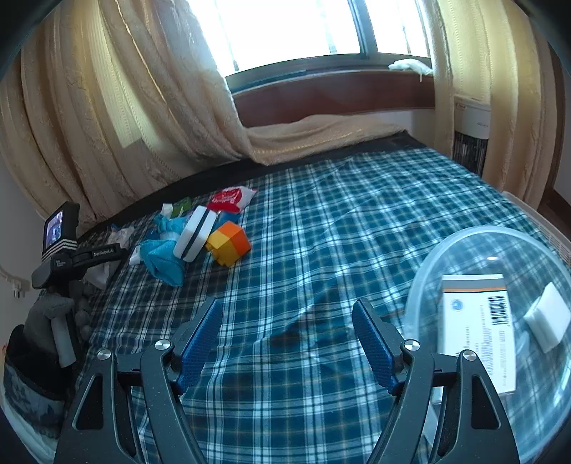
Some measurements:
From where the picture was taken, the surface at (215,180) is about 45.2 centimeters away.
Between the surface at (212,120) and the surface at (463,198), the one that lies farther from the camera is the surface at (212,120).
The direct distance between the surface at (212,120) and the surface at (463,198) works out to 43.2 centimeters.
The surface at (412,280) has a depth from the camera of 17.7 centimeters.
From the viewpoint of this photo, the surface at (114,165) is 39.9 centimeters away.
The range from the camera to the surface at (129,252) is 33.8 centimeters.
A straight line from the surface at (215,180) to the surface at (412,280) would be 42.0 centimeters long.
